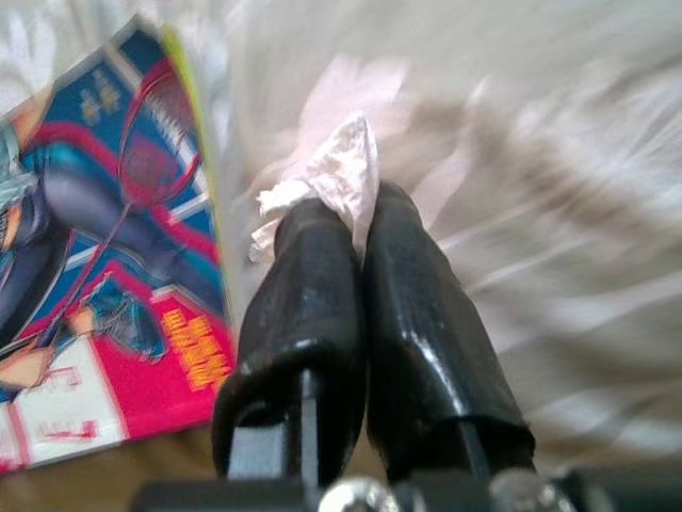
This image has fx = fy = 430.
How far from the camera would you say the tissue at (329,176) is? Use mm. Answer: 96
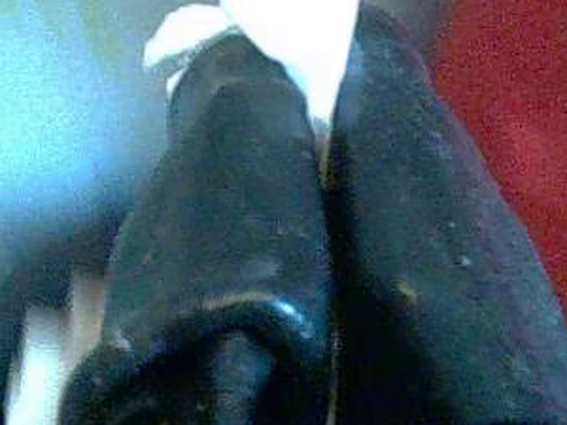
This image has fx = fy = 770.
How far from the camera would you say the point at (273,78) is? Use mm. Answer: 66
